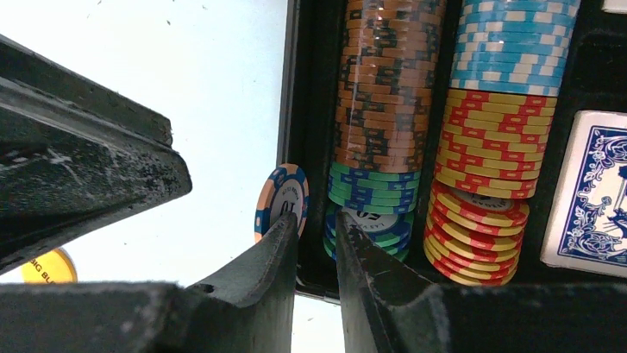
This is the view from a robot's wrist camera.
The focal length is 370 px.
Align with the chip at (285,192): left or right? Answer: left
